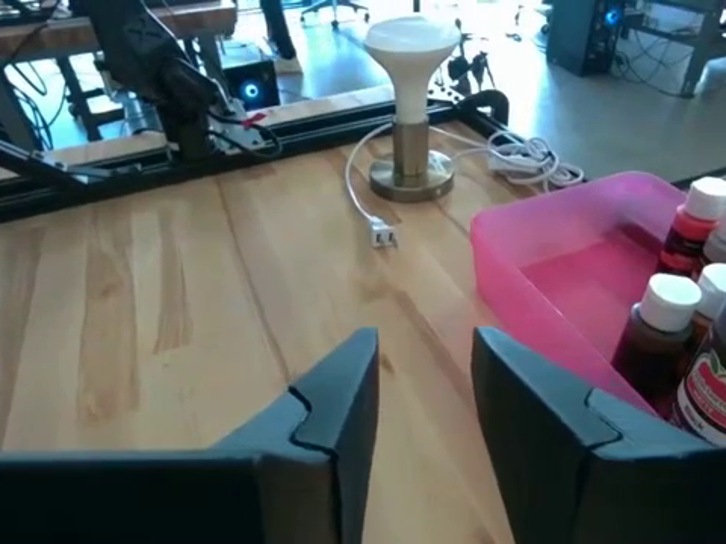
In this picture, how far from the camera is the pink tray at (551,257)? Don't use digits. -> Seventeen inches.
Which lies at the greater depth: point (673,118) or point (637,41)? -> Point (637,41).
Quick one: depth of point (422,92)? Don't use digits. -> Nineteen inches.
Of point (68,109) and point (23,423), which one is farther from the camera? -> Point (68,109).
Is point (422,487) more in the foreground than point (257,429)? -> No.
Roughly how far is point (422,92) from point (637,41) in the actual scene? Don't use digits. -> One hundred forty-two inches.
